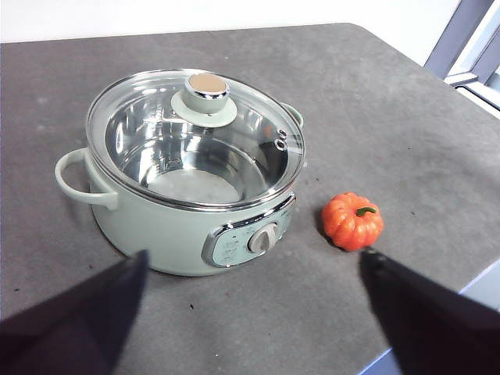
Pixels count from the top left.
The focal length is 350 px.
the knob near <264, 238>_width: 0.038 m
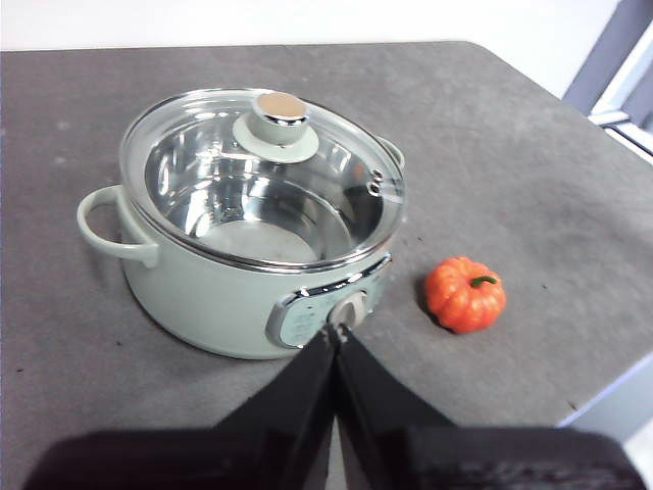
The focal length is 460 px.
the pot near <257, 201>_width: 0.236 m
